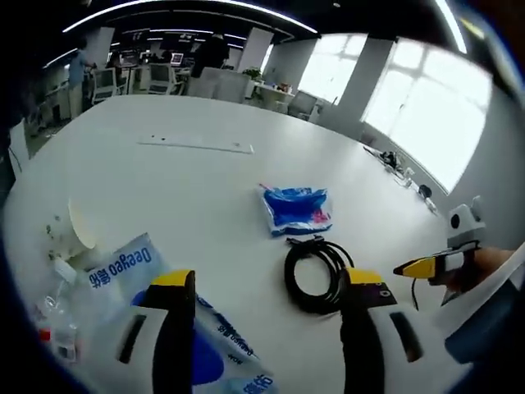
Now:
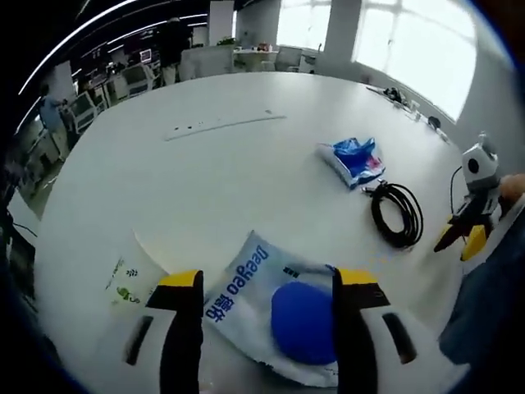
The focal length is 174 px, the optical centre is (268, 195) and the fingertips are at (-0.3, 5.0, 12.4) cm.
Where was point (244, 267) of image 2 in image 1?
[125, 257]
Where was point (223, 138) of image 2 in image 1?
[183, 156]
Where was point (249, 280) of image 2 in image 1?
[126, 270]
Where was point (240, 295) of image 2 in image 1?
[117, 278]
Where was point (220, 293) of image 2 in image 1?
[103, 267]
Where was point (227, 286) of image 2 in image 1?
[109, 264]
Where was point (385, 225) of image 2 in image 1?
[294, 283]
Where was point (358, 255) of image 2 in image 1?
[251, 305]
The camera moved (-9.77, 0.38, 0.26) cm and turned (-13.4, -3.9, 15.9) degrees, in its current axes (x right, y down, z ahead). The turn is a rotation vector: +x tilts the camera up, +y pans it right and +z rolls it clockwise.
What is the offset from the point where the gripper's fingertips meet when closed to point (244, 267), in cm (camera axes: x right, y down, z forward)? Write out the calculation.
Match in image 1: (125, 257)
Lens distortion: too large to triangulate
Estimated depth ≈ 14.9 cm
Right of the camera ≈ -2.2 cm
Down from the camera ≈ 6.7 cm
From the fingertips = (right, down, depth) - fingertips = (-2.2, 6.7, 14.9) - (-0.3, 5.0, 12.4) = (-1.9, 1.7, 2.5) cm
Would the fingertips close on that exact spot? no
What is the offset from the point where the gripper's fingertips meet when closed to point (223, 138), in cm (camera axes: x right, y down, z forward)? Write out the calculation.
Match in image 1: (183, 156)
Lens distortion: too large to triangulate
Estimated depth ≈ 31.6 cm
Right of the camera ≈ -8.7 cm
Down from the camera ≈ -11.0 cm
From the fingertips = (right, down, depth) - fingertips = (-8.7, -11.0, 31.6) - (-0.3, 5.0, 12.4) = (-8.4, -16.0, 19.2) cm
Would the fingertips close on that exact spot? no
